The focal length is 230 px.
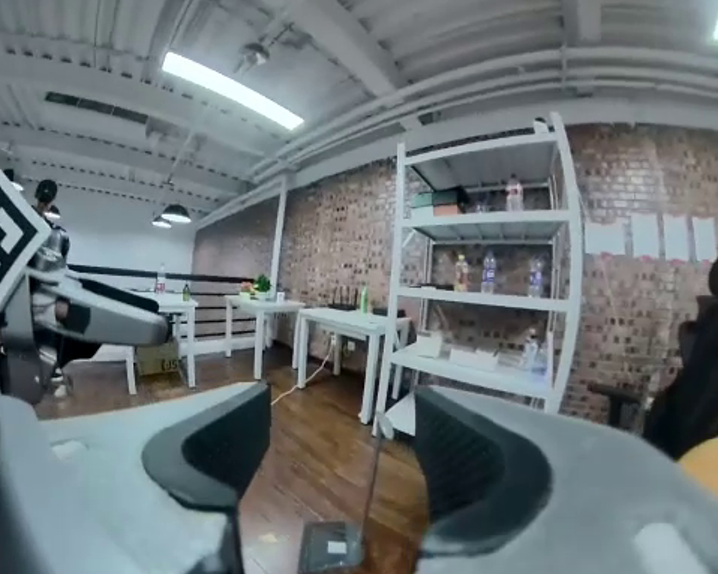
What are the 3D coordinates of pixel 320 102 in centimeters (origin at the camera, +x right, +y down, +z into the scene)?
(-39.1, -198.8, 196.6)

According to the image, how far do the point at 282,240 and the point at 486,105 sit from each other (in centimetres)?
289.7

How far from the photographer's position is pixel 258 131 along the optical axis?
238.0 cm

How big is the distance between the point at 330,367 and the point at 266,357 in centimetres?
81.1

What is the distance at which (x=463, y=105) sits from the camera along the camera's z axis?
1582mm

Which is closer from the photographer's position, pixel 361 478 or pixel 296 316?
pixel 361 478

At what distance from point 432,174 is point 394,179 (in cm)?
65.9

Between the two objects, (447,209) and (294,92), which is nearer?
(447,209)

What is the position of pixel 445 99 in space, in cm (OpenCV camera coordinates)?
(74.3, -151.3, 145.2)

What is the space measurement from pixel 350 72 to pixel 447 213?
1.669 meters

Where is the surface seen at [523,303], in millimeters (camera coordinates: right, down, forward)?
(781, 86, 953)

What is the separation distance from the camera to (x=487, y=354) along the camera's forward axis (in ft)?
3.725

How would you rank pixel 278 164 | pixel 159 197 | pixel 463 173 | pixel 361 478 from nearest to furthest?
1. pixel 361 478
2. pixel 463 173
3. pixel 278 164
4. pixel 159 197

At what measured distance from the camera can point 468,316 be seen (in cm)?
166.9

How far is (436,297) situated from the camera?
1.218 m

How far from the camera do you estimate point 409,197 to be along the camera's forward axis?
78.31 inches

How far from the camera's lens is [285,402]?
1672 millimetres

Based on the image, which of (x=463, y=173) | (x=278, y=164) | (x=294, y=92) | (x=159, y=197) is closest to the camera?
(x=463, y=173)

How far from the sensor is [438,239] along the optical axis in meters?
1.762

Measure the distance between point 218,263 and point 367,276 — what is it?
403.7 cm

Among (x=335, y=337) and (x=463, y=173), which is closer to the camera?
(x=463, y=173)

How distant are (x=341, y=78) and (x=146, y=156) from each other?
3350mm

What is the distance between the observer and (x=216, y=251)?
464.4cm
